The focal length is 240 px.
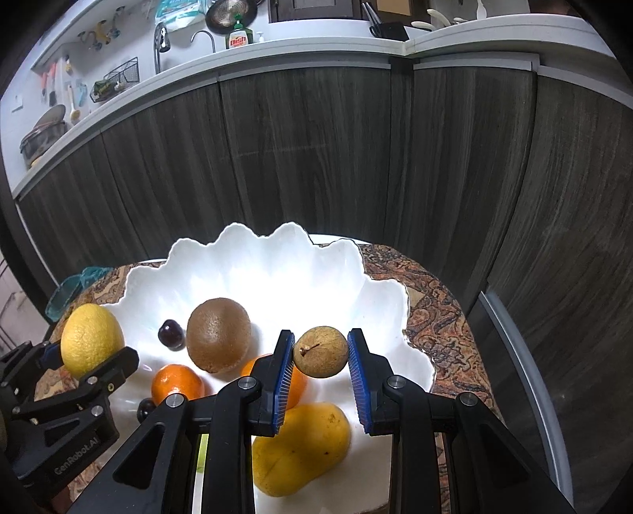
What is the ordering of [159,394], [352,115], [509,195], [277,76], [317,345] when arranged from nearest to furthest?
1. [317,345]
2. [159,394]
3. [509,195]
4. [277,76]
5. [352,115]

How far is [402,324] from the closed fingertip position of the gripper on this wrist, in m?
0.06

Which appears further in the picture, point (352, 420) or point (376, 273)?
point (376, 273)

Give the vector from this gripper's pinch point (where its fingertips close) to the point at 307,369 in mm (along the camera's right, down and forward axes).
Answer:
(-7, 7, -26)

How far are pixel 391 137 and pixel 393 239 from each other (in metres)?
0.32

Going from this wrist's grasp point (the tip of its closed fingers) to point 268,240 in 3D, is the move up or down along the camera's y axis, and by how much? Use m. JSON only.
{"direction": "up", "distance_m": 0.068}

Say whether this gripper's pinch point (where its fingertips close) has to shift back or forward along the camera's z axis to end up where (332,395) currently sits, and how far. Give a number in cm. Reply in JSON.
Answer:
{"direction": "forward", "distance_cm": 3.4}

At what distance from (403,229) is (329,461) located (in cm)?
63.2

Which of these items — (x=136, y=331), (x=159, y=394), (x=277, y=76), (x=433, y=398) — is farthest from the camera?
(x=277, y=76)

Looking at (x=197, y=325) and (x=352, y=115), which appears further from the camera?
(x=352, y=115)

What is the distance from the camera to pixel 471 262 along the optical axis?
1.126 feet

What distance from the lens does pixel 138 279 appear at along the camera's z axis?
202 mm

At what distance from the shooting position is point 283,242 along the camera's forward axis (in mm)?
233

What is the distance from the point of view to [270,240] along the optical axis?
23.7cm

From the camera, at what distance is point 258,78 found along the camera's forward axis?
15.94 inches

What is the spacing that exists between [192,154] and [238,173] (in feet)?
0.45

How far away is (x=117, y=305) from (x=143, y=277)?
0.139 feet

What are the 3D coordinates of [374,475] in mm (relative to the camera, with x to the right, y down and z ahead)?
(30, 113, 98)

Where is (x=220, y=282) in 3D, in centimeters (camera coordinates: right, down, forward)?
(-10.4, 1.0, 24.0)

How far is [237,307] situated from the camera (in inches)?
7.26

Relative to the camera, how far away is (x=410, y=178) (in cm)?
55.0

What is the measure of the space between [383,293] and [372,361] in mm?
86

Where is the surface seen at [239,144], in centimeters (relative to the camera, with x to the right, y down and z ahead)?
(-19.4, -30.9, 50.9)

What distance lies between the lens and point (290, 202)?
0.63m

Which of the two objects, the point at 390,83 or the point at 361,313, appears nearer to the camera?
the point at 361,313

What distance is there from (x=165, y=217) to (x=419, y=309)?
707mm

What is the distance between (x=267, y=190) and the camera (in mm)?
599
